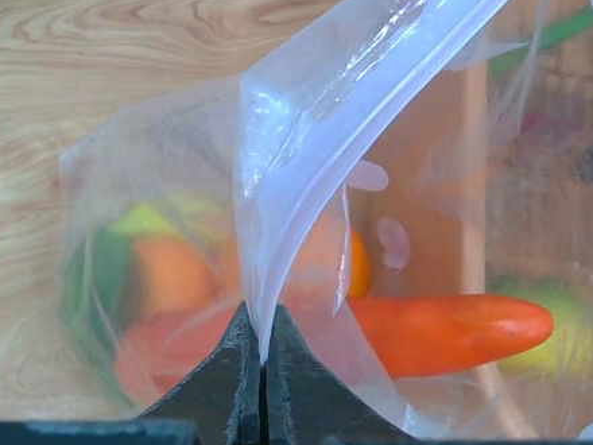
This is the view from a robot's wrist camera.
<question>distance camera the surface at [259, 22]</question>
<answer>~40.8 centimetres</answer>
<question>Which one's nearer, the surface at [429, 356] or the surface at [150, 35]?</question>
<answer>The surface at [429, 356]</answer>
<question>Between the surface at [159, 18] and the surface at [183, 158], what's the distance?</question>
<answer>~10.6 centimetres</answer>
